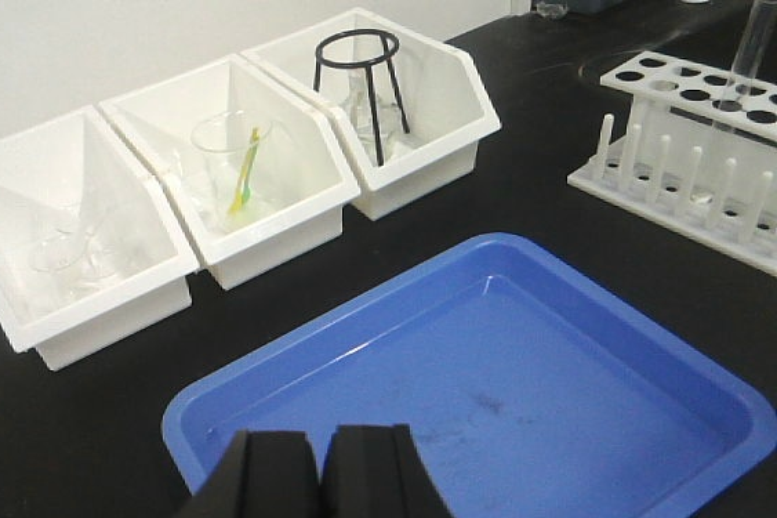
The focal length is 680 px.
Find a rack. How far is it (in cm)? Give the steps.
Position in the image: (694, 138)
Endpoints: (672, 228), (723, 70)
Apparent span = sqrt((723 - 672)**2 + (228 - 70)**2) = 166 px
Real span ~ 14.2 cm
Distance from the camera = focal length * real span / apparent span = 680 * 14.2 / 166 = 58.2 cm
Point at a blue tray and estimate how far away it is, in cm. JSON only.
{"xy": [515, 401], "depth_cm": 48.3}
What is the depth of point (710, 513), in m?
0.408
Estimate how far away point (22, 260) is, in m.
0.627
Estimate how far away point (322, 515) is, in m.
0.095
